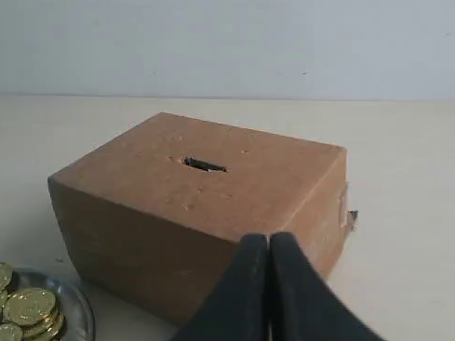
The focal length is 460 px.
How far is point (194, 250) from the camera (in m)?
0.29
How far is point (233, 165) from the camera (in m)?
0.34
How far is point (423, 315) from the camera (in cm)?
34.1
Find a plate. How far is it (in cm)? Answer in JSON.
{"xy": [84, 330], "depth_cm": 35.6}
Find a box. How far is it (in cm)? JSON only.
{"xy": [152, 215], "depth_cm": 30.1}
